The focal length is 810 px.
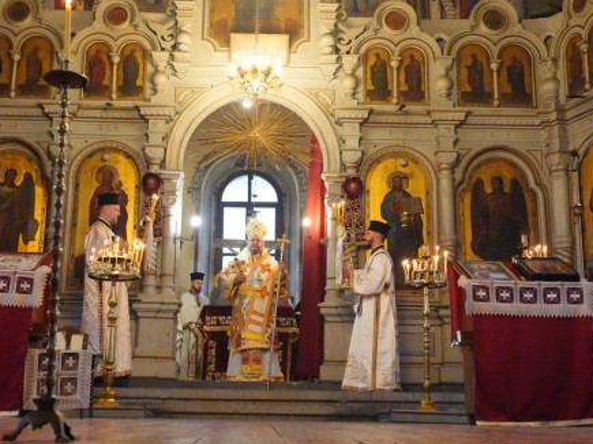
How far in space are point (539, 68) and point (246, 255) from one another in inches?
204

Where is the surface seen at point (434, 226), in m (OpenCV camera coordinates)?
(1.96, 0.07, 11.69)

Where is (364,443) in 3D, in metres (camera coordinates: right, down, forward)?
(0.31, 1.03, 3.77)

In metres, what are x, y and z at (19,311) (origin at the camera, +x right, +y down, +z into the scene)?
(-2.43, 0.78, 7.02)

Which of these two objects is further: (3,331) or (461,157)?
(461,157)

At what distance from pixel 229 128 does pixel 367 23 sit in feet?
8.97

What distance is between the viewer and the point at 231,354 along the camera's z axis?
11077 mm

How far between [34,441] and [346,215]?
318 inches

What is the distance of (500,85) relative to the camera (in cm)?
1229

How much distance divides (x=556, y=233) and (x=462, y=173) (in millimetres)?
1542

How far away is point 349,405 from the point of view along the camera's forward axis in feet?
27.3

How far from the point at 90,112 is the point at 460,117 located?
212 inches

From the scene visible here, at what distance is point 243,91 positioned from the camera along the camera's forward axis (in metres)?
11.9

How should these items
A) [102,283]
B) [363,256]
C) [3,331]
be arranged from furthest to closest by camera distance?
1. [363,256]
2. [102,283]
3. [3,331]

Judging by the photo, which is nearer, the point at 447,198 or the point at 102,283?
the point at 102,283

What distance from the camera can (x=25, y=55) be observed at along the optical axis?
1195 centimetres

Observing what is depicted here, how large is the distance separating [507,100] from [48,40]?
6.92 m

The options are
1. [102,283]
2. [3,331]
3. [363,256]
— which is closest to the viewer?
[3,331]

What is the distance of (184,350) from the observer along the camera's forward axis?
13.9m

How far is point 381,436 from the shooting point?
4.41 meters

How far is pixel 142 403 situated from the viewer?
8018 mm

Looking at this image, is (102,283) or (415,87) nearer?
(102,283)

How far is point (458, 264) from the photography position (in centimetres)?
777
